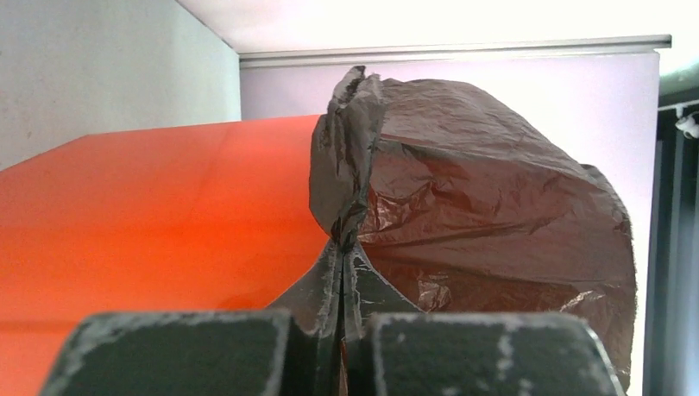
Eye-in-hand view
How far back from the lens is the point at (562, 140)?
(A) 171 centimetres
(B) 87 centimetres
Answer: B
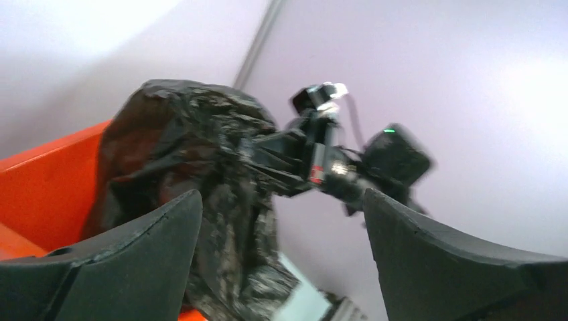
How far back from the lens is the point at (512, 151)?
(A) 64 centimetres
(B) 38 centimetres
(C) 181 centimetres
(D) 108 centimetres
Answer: A
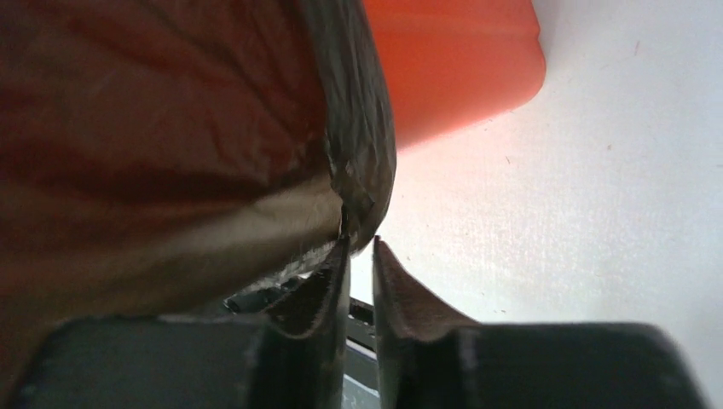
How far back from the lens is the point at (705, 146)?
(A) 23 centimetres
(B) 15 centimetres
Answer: A
